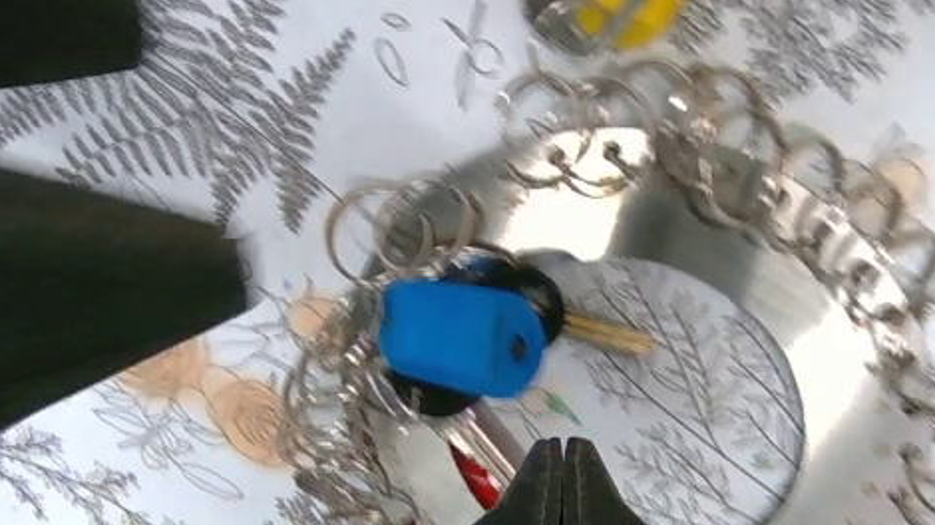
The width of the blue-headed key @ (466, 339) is 0.9 inches.
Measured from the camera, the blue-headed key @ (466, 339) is 6.2 inches away.
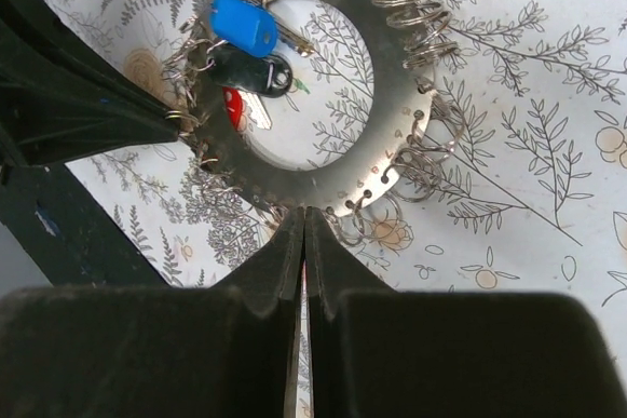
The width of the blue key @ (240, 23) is 0.8 inches.
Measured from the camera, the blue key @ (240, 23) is 7.9 inches away.
